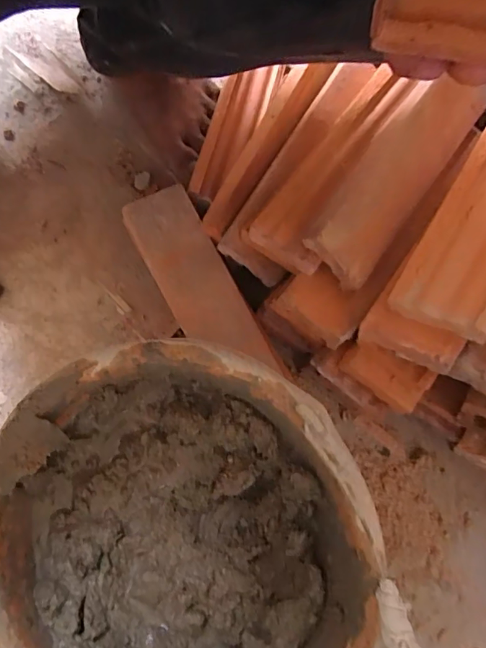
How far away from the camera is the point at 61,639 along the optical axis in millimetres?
268

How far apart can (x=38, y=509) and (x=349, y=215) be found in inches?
12.02

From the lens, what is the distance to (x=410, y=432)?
1.625 feet

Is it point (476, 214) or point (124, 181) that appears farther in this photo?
point (124, 181)

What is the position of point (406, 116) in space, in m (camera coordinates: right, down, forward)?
(0.117, -0.156, 0.388)

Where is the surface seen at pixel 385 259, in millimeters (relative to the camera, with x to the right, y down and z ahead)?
(103, -48, 388)

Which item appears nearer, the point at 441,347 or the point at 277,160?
the point at 441,347

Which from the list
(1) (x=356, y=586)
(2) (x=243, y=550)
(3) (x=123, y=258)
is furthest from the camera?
(3) (x=123, y=258)

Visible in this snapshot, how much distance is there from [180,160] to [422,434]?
371mm

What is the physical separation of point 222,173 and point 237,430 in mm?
266

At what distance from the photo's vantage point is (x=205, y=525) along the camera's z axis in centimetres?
33.4

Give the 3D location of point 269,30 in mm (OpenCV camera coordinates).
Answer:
(10, -159, 266)

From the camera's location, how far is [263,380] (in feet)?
0.993

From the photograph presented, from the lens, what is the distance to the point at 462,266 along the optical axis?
0.337 metres

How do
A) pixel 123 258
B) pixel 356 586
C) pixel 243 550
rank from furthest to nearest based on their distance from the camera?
pixel 123 258, pixel 243 550, pixel 356 586

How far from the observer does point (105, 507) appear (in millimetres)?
311

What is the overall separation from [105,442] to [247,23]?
0.281m

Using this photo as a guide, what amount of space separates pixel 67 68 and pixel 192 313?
331mm

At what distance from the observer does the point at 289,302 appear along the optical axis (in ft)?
1.252

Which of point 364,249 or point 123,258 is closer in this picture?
point 364,249

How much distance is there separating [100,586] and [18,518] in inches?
2.84

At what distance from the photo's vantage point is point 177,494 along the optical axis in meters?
0.322

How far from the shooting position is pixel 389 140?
1.250ft
